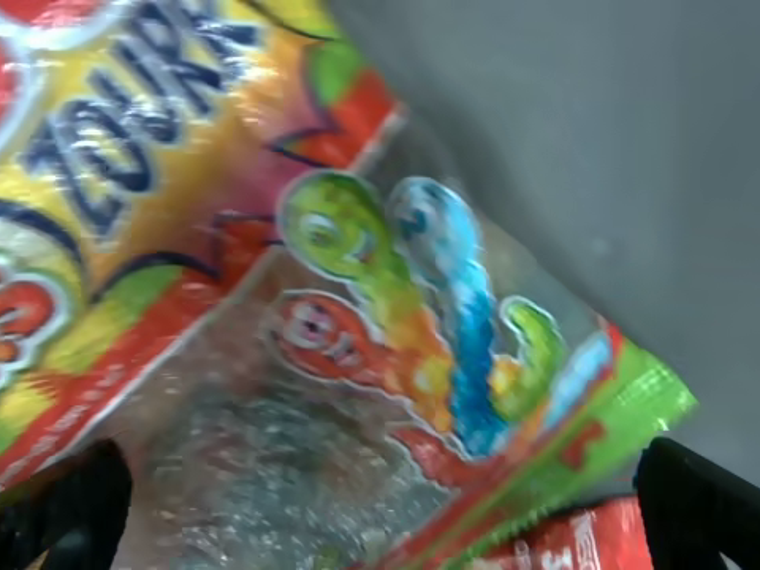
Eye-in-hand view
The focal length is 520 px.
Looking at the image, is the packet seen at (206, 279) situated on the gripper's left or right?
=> left
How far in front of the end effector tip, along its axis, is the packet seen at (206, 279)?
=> roughly 28mm
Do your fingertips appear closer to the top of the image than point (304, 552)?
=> yes
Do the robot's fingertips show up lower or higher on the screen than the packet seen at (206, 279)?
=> lower
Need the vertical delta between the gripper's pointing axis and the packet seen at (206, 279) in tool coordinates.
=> up: 25mm
